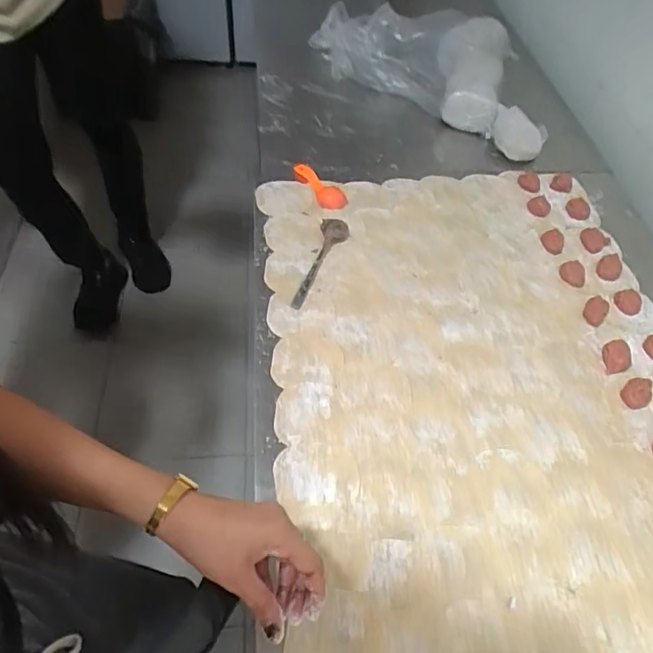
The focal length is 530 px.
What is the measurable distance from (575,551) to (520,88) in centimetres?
90.6

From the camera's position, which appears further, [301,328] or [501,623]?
[301,328]

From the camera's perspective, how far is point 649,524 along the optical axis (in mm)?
521

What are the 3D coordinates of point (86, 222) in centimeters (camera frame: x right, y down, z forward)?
(-77.0, -33.5, 169.1)

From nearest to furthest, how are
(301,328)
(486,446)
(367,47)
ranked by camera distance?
(486,446)
(301,328)
(367,47)

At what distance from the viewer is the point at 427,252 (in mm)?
736

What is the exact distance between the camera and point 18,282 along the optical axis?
1623mm

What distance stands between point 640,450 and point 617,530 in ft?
0.333

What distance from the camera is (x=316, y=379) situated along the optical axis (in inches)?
23.65

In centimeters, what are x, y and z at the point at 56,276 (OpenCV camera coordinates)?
(-82.1, -15.2, 160.2)

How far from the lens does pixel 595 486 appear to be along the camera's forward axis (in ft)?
1.784

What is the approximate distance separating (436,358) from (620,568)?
0.274m

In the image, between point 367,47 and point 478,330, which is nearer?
point 478,330

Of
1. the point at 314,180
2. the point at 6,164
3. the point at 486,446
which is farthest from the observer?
the point at 6,164

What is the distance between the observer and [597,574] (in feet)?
1.606

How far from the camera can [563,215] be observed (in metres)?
0.786

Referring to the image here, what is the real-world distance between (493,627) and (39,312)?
5.341ft

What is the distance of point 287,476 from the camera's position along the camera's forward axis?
0.538m

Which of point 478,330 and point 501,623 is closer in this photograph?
point 501,623

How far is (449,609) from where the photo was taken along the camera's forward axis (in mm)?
464

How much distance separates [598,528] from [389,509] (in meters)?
0.205

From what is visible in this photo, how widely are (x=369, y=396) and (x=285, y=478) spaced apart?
0.428 feet

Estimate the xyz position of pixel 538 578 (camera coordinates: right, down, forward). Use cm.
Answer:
(19.4, 23.2, 48.4)
